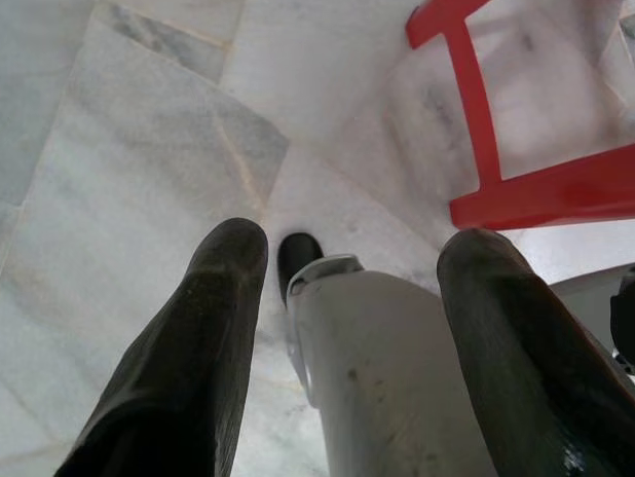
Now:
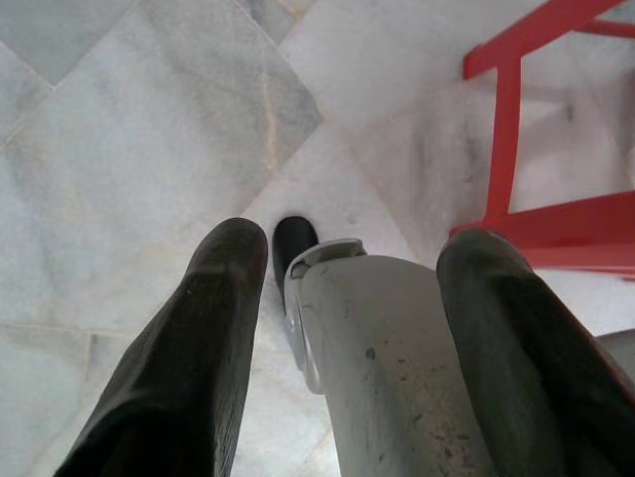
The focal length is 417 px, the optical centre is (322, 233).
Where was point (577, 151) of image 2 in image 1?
[548, 78]
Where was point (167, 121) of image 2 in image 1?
[142, 199]
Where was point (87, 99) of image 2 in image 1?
[57, 207]
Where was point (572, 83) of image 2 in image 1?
[521, 11]
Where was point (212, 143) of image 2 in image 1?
[192, 204]
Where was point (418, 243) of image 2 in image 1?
[422, 225]
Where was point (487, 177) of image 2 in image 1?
[468, 137]
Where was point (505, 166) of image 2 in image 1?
[484, 132]
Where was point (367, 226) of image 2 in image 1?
[368, 228]
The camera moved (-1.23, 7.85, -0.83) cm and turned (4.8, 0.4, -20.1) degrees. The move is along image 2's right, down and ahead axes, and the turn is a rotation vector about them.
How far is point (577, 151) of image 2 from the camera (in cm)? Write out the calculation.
Match in image 1: (548, 78)
Lens distortion: small
Without the rotation = (548, 78) rotated by (-4.8, -0.4, 20.1) degrees = (573, 200)
Disparity in y = 200 - 151 = 49 px
Pixels from centre = 200 - 233 = -33 px
Depth = (focal length * move down - pixels from centre * move ahead) / disparity = (417 * 7.85 - (-33) * (-0.83)) / 49 = (3273.45 - 27.39) / 49 = 3246.06 / 49 = 66.2 cm
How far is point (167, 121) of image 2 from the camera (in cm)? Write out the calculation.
Match in image 1: (142, 199)
Lens distortion: small
Without the rotation = (142, 199) rotated by (-4.8, -0.4, 20.1) degrees = (157, 173)
Disparity in y = 173 - 121 = 52 px
Pixels from centre = 173 - 233 = -60 px
Depth = (focal length * move down - pixels from centre * move ahead) / disparity = (417 * 7.85 - (-60) * (-0.83)) / 52 = (3273.45 - 49.8) / 52 = 3223.65 / 52 = 62.0 cm
